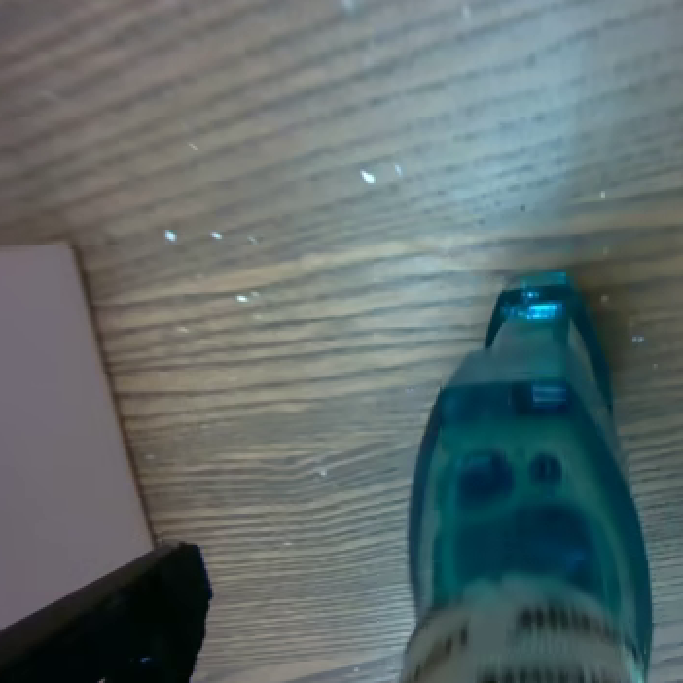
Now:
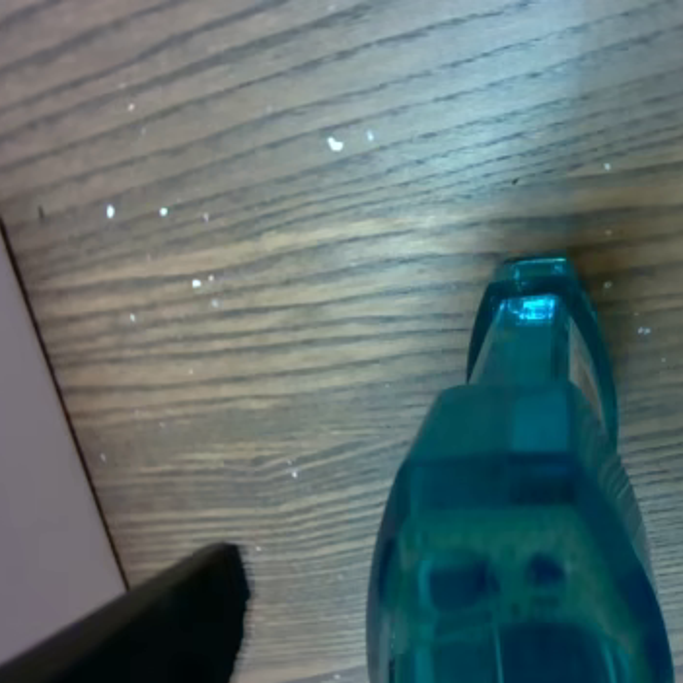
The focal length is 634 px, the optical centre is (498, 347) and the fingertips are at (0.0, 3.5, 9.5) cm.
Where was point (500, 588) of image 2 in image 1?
[513, 480]
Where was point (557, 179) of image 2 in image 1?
[560, 206]
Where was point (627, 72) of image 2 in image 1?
[618, 116]
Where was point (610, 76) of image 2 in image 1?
[603, 119]
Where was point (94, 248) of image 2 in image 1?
[154, 268]
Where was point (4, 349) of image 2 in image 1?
[71, 356]
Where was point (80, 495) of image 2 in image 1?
[128, 491]
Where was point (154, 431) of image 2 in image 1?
[198, 432]
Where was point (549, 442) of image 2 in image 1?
[549, 372]
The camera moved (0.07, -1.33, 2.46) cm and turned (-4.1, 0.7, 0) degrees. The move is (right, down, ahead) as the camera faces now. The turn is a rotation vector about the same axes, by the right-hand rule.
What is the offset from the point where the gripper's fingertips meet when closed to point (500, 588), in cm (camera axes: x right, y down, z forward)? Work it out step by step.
In image 1: (513, 480)
Lens distortion: small
Corrected for the turn = (513, 480) rotated by (4.1, -0.7, 0) degrees = (505, 433)
Disparity in y = 433 − 588 = -155 px
Pixels from centre = 433 − 347 = 86 px
Depth = (focal length × move down − pixels from centre × move ahead) / disparity = (634 × (-1.33) − 86 × 2.46) / (-155) = (-843.22 − 211.56) / (-155) = -1054.78 / (-155) = 6.8 cm
Right of the camera = (x − centre x) × depth / focal length = (500 − 498) × 6.8 / 634 = 0.0 cm
Down from the camera = (y − centre y) × depth / focal length = (588 − 347) × 6.8 / 634 = 2.6 cm
From the fingertips = (right, down, depth) − fingertips = (0.0, 2.6, 6.8) − (0.0, 3.5, 9.5) = (0.0, -0.9, -2.7) cm
Would the fingertips close on that exact spot? no
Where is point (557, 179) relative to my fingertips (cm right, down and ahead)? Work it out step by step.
In image 1: (560, 206)
Lens distortion: small
Corrected for the turn = (560, 206) rotated by (4.1, -0.7, 0) degrees = (553, 158)
Disparity in y = 158 − 179 = -21 px
Pixels from centre = 158 − 347 = -189 px
Depth = (focal length × move down − pixels from centre × move ahead) / disparity = (634 × (-1.33) − (-189) × 2.46) / (-21) = (-843.22 − (-464.94)) / (-21) = -378.28 / (-21) = 18.0 cm
Right of the camera = (x − centre x) × depth / focal length = (557 − 498) × 18.0 / 634 = 1.7 cm
Down from the camera = (y − centre y) × depth / focal length = (179 − 347) × 18.0 / 634 = -4.8 cm
From the fingertips = (right, down, depth) − fingertips = (1.7, -4.8, 18.0) − (0.0, 3.5, 9.5) = (1.7, -8.3, 8.5) cm
Would the fingertips close on that exact spot? no
